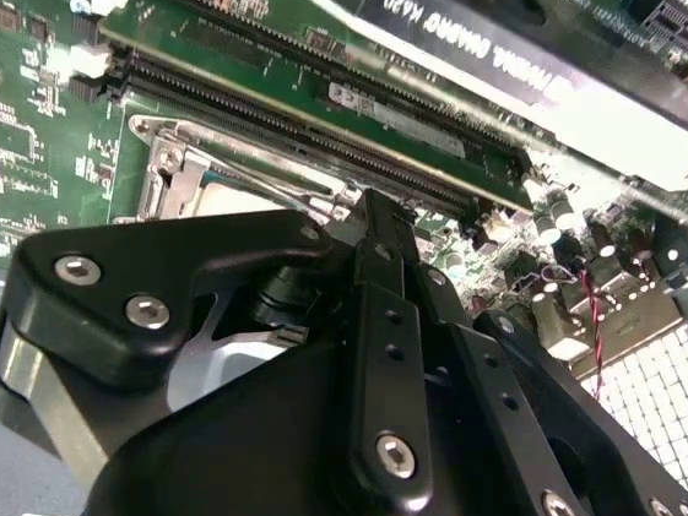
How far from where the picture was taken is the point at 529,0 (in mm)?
96

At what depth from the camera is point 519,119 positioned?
0.089 meters

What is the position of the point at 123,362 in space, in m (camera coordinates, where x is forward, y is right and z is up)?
(0.066, -0.030, -0.014)

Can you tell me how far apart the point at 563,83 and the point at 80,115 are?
16.2cm

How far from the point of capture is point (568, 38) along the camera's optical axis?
0.288 feet

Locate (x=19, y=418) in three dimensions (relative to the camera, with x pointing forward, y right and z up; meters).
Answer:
(0.078, -0.052, -0.026)

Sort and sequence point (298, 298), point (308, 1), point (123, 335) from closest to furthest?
point (123, 335) → point (298, 298) → point (308, 1)

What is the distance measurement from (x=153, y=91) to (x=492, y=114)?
4.63 inches

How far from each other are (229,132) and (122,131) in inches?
1.59

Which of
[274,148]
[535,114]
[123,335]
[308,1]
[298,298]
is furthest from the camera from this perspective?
[274,148]

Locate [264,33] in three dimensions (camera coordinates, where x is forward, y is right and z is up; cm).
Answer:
(14.4, -2.4, 6.8)

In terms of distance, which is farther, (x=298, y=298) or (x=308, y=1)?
(x=308, y=1)

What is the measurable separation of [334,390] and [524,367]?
0.051m

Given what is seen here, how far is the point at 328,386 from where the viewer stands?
0.079 m

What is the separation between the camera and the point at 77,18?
0.128 meters

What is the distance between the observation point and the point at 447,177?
14.4 centimetres

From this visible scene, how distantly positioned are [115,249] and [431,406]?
59mm

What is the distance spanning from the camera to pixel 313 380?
7.9cm

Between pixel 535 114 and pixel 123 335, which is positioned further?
pixel 535 114

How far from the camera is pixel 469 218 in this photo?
189mm

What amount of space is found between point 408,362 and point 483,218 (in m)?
0.111

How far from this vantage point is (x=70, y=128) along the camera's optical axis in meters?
0.176

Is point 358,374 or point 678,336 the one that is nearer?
point 358,374
